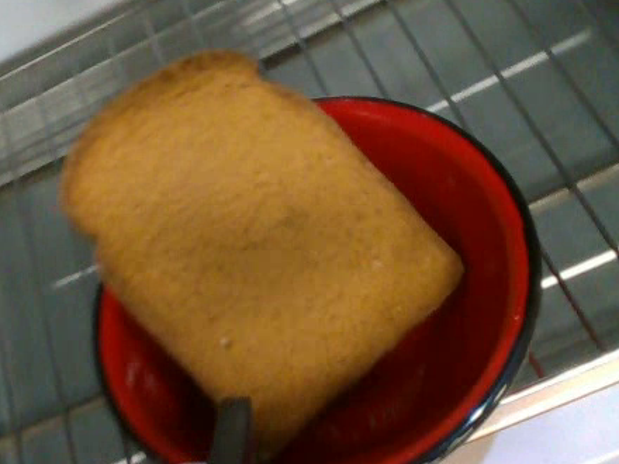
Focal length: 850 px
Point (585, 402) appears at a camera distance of 32.1 centimetres.
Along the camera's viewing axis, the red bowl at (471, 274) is 31.0 centimetres out.
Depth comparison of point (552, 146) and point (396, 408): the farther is point (552, 146).
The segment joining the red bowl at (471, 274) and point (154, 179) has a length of 12.0 centimetres.
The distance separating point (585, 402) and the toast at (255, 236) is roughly 13.9 centimetres.
